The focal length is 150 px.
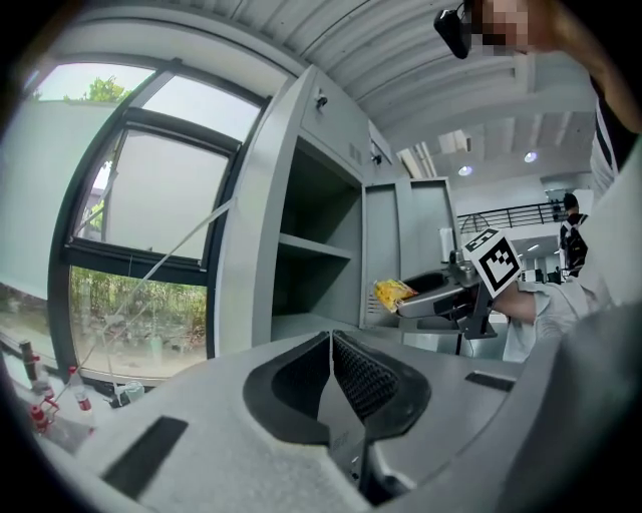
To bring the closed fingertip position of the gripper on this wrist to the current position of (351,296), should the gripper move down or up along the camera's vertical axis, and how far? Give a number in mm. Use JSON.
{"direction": "down", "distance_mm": 62}

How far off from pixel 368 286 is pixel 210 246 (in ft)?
2.610

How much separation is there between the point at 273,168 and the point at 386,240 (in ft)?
1.055

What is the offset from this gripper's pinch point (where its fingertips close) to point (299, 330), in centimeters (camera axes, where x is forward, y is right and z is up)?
(23.3, -7.1, -12.5)

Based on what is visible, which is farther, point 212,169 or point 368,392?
point 212,169

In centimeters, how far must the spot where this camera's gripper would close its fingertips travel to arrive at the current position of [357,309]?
32.3

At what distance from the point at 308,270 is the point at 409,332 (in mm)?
408

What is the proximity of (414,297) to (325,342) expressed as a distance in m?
0.160

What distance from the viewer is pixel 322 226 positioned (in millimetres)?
577

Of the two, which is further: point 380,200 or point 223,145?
point 223,145

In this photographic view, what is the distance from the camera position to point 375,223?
0.416 metres

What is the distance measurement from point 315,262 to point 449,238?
0.439 metres

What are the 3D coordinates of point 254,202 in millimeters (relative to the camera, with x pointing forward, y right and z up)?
(284, -146, 111)

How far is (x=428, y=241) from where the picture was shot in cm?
34.9

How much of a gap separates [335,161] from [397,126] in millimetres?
1883

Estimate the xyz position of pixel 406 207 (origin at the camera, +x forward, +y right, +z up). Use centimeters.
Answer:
(37.5, 22.1, 13.4)

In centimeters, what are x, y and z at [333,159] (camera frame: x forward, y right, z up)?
(34.9, 2.0, 24.9)

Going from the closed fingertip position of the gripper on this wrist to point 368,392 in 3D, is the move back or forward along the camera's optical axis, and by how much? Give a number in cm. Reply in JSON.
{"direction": "back", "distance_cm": 4.6}

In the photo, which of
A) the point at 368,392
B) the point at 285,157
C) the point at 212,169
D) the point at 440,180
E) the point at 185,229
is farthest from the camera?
the point at 212,169

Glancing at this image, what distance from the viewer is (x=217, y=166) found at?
772 millimetres

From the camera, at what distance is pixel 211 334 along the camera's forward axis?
625mm

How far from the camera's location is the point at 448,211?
336mm

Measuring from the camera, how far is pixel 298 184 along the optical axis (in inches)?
18.69

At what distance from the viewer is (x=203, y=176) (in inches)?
28.36

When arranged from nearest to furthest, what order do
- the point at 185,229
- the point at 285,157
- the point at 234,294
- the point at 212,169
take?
the point at 285,157 < the point at 234,294 < the point at 185,229 < the point at 212,169

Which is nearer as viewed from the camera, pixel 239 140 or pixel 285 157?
pixel 285 157

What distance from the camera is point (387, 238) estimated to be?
1.290 feet
